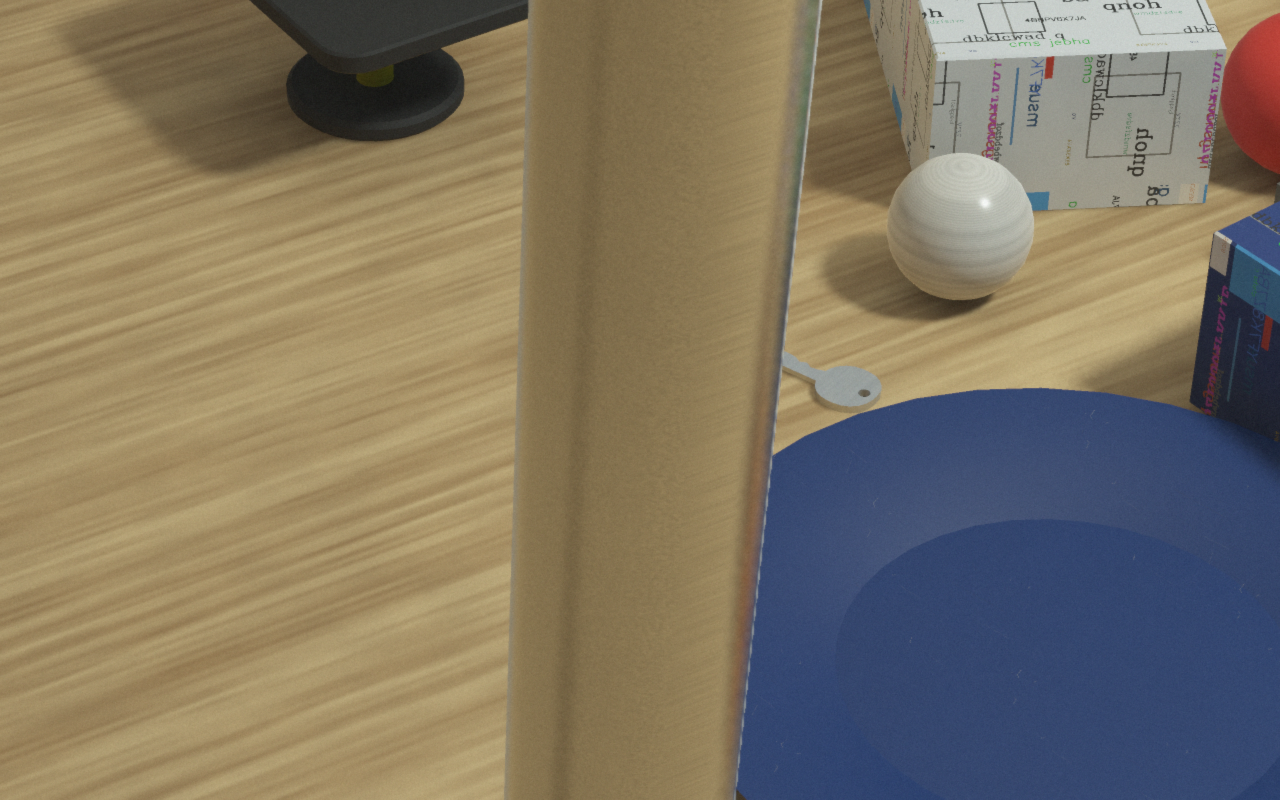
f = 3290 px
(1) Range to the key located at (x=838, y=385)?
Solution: Depth: 1.062 meters.
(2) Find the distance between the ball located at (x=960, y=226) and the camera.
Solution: I'd estimate 1.071 meters.
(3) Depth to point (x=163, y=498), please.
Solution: Maybe 1.018 meters.
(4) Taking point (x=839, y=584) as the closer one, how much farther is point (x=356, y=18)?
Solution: 0.149 meters more distance.
